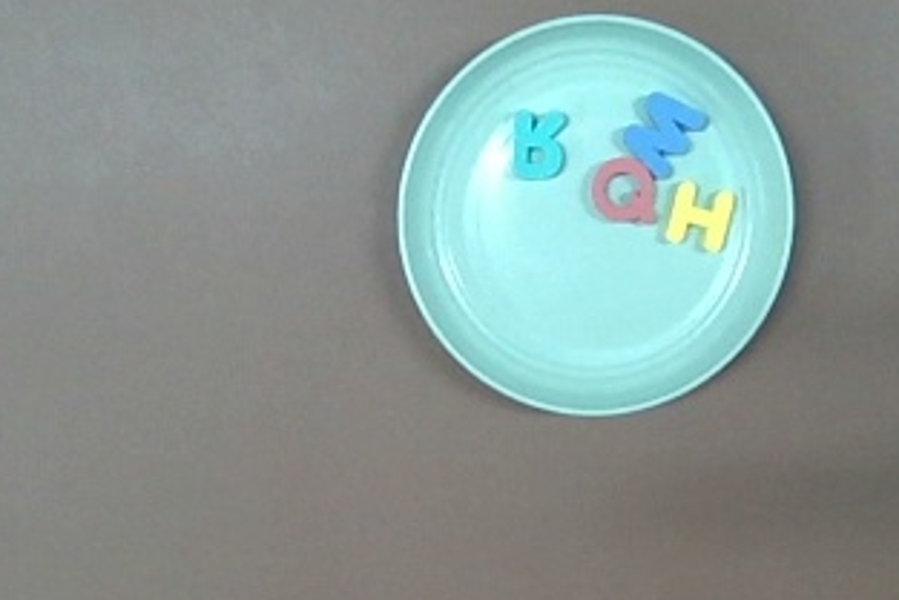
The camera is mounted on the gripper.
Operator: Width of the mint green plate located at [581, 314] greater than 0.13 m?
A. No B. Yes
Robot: B. Yes
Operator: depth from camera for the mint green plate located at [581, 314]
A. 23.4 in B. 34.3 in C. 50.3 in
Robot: A. 23.4 in
